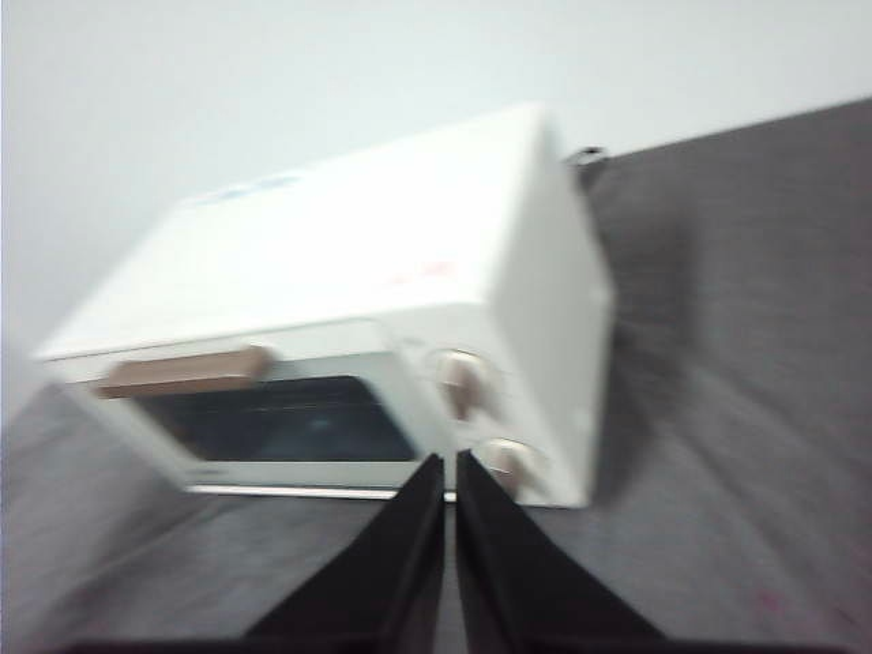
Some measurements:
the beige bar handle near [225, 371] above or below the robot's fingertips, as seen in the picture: Above
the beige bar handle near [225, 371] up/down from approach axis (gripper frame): Down by 7.9 centimeters
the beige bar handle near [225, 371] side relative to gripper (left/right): Left
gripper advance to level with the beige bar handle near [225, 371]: 21.3 centimeters
